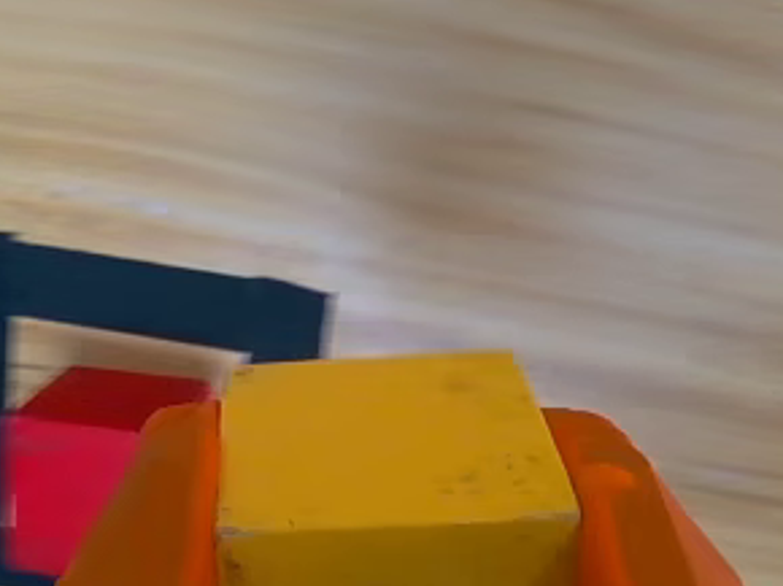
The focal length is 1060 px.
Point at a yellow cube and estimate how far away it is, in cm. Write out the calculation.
Location: (398, 498)
Edges: (220, 530), (573, 530)
Size in pixels = 573 − 220 = 353 px
Actual size ≈ 3.8 cm
Depth = focal length × actual size / size in pixels = 1060 × 3.8 / 353 = 11.4 cm
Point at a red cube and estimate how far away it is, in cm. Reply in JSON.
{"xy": [74, 438], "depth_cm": 24.3}
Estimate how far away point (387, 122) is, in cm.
25.1
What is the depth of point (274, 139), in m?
0.256
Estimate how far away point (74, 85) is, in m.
0.257
